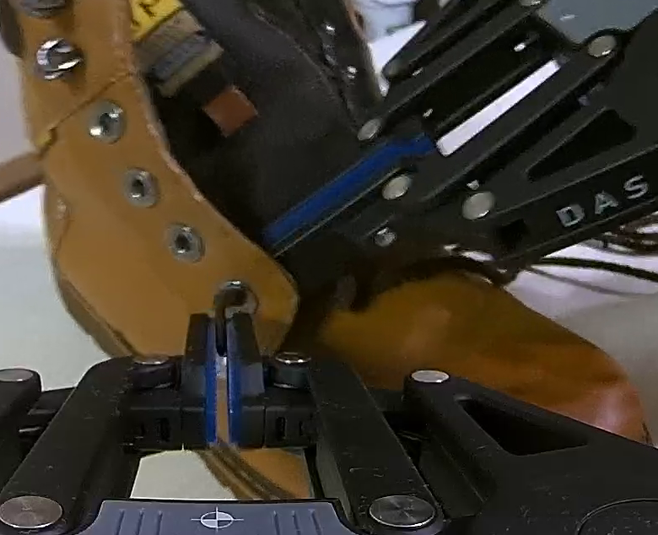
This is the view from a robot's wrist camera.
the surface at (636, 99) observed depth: 12.3 centimeters
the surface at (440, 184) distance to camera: 15.0 centimeters
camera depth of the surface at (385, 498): 6.9 centimeters
